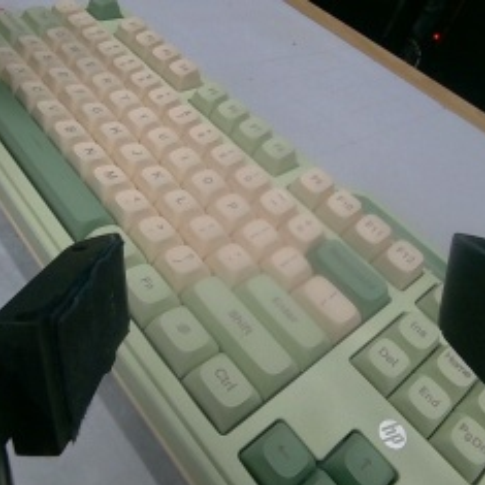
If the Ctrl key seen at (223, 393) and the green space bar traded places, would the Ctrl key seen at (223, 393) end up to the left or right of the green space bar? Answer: left
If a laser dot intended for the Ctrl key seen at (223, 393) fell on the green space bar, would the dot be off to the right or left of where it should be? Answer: left
